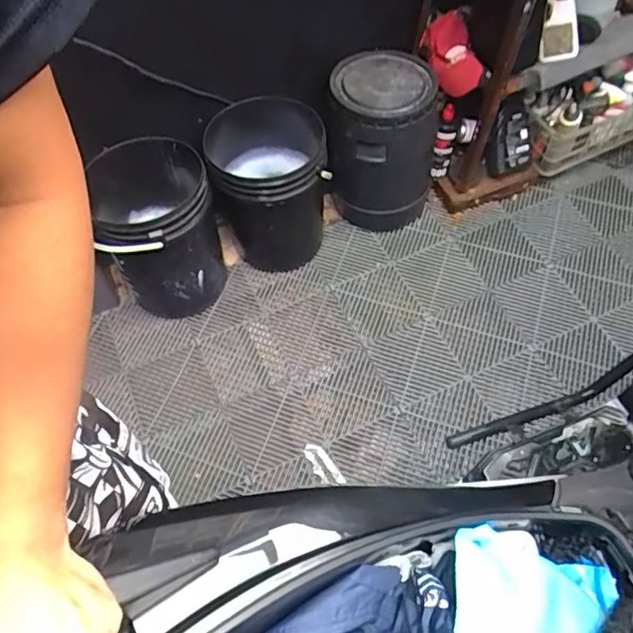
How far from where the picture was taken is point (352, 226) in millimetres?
1670

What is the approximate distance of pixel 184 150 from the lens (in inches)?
54.10

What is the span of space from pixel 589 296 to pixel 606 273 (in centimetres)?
9.8

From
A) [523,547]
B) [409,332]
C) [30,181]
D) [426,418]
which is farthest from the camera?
[409,332]

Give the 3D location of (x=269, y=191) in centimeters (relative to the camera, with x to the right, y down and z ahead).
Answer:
(-10.7, -28.6, 126.4)

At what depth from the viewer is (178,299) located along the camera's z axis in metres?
1.41

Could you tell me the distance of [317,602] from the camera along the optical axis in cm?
50.4

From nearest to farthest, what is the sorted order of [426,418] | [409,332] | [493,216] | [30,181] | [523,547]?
[30,181] → [523,547] → [426,418] → [409,332] → [493,216]

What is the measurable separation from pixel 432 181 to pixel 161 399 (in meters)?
1.01

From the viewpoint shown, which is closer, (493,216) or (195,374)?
(195,374)

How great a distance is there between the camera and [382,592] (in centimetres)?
53.3

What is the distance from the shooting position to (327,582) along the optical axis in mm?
508

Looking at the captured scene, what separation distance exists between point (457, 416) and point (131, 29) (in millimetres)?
1134

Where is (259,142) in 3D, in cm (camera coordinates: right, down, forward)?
(-14.8, -45.4, 144.3)

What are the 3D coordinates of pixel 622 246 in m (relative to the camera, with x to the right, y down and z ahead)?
(0.880, -0.203, 1.592)

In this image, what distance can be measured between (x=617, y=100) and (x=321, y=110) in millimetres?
804

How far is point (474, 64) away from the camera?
128.2 centimetres

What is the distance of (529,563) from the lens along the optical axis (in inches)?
23.48

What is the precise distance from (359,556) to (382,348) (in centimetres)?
100.7

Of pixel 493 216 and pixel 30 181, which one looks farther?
pixel 493 216

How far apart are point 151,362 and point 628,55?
1.44 m

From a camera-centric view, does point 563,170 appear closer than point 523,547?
No

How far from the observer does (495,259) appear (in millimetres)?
1555
